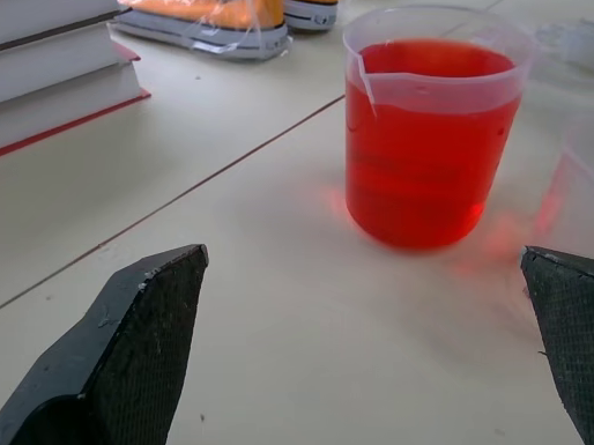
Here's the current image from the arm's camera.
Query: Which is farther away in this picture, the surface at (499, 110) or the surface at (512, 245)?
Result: the surface at (512, 245)
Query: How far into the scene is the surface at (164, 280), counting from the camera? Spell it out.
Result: eight centimetres
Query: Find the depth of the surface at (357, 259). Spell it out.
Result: twenty-five centimetres
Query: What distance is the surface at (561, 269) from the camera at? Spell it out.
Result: eight centimetres
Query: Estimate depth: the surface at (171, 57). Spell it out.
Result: forty-five centimetres
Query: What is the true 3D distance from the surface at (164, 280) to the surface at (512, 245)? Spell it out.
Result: twenty-two centimetres
